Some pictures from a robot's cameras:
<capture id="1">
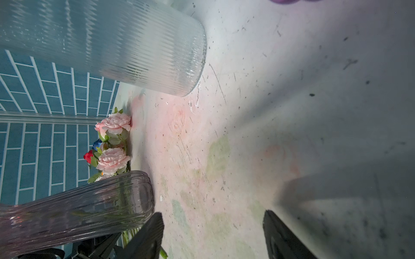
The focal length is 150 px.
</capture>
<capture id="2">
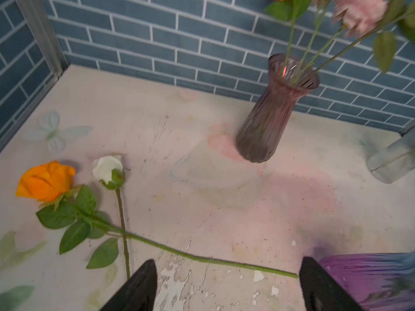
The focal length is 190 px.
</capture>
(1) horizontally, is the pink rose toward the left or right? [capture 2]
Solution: right
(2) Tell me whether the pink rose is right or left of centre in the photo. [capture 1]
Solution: left
